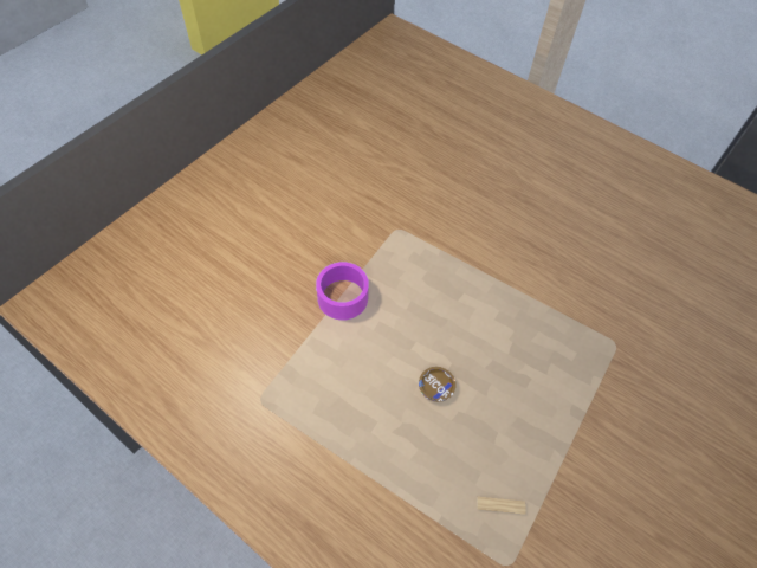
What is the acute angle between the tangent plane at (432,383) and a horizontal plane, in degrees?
0
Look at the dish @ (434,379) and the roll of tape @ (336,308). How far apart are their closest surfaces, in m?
0.157
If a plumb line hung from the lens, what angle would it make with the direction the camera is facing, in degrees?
33
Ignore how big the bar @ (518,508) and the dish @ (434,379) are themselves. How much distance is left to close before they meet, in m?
0.156
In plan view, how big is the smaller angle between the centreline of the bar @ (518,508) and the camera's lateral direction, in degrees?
5
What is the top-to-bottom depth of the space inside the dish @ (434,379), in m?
0.008
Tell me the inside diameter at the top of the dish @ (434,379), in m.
0.053
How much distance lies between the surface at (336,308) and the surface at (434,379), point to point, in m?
0.205
